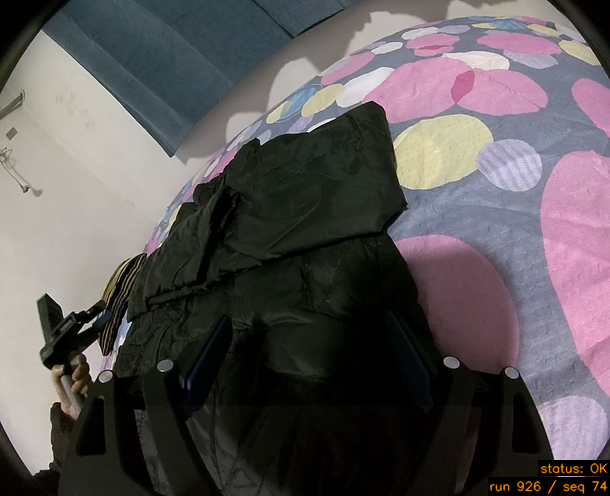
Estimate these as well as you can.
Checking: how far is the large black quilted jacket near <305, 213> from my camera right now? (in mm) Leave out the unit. 159
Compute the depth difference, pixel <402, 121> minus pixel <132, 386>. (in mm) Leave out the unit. 135
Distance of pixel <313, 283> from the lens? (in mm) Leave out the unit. 131
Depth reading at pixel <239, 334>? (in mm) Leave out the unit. 143
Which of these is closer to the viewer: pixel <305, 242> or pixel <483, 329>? pixel <483, 329>
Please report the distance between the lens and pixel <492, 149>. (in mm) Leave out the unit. 110
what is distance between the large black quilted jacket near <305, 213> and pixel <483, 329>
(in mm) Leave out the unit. 129
